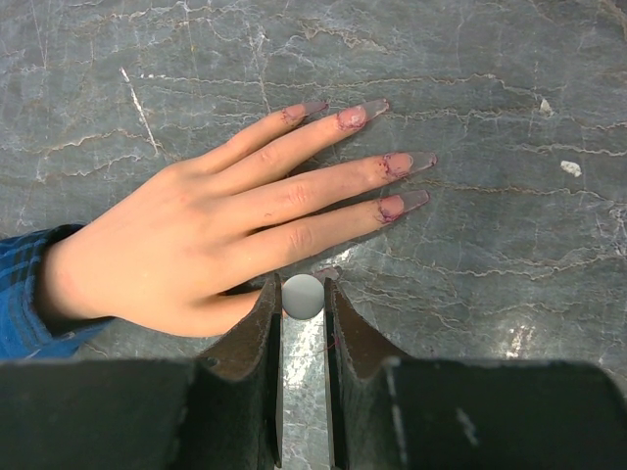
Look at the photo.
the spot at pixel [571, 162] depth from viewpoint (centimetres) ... 15.0
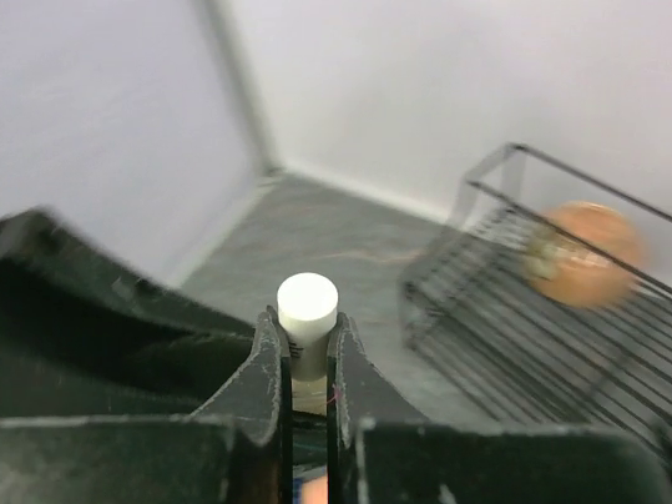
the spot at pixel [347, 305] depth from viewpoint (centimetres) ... 76.3
